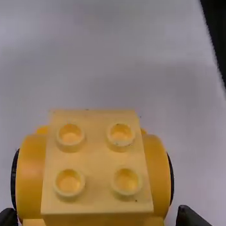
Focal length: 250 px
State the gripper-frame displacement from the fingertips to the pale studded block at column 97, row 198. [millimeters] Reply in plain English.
To get to the pale studded block at column 97, row 198: 0 mm to the right, 23 mm up and 13 mm back.
